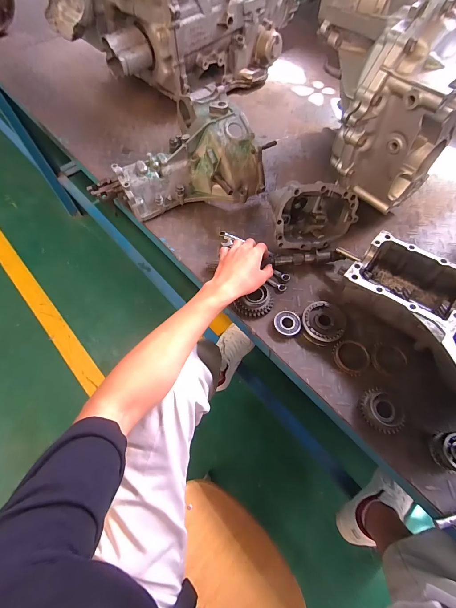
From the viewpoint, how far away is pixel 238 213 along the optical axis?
658 millimetres

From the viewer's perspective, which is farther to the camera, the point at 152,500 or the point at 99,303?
the point at 99,303

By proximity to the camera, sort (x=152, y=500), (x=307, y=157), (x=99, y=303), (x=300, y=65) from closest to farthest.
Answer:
(x=152, y=500)
(x=307, y=157)
(x=300, y=65)
(x=99, y=303)

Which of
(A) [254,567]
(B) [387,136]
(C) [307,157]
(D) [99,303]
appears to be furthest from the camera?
(D) [99,303]

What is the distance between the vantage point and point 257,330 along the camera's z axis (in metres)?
0.531

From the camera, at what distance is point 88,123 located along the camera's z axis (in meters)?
0.779

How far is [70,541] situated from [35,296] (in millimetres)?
1305

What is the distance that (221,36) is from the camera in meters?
0.741

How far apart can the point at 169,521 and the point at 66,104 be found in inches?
41.41

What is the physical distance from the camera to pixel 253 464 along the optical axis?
1.008 m

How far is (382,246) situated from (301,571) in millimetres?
987

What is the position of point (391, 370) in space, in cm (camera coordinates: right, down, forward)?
(28.0, 11.5, 48.9)

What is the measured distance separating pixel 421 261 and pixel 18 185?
1868mm

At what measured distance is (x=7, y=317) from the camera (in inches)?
49.23

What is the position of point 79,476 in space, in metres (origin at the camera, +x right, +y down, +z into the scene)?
(-0.138, 0.160, 0.265)

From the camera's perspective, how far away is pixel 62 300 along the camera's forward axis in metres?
1.279

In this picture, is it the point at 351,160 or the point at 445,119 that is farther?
the point at 351,160

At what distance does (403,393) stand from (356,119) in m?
0.448

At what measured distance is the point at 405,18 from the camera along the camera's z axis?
0.399m

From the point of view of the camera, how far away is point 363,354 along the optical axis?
19.79 inches

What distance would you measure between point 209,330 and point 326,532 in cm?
73.8

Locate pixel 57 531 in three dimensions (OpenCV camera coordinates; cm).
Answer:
(-13.1, 17.6, 22.0)

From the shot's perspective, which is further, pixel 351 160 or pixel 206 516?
pixel 206 516
